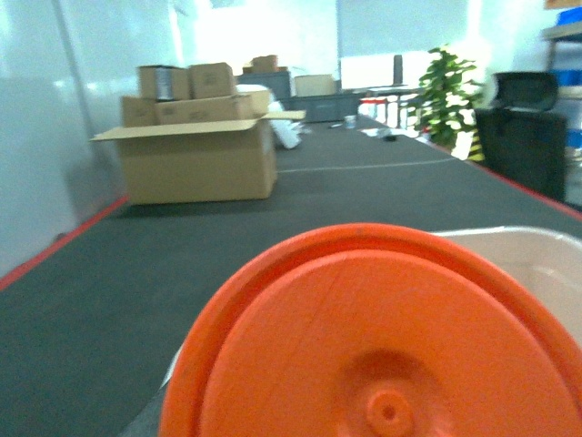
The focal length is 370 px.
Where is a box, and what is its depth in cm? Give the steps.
Position in the image: (213, 79)
Endpoints: (191, 82), (233, 78)
Size in the image = √((233 - 191)² + (82 - 78)²) = 42 px
True size ≈ 13.2 cm
Distance = focal length × true size / size in the image = 370 × 13.2 / 42 = 116.3 cm
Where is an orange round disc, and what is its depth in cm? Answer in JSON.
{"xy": [356, 330], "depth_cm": 7.5}
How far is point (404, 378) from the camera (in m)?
0.07
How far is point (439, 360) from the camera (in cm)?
7.2
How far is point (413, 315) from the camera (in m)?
0.07
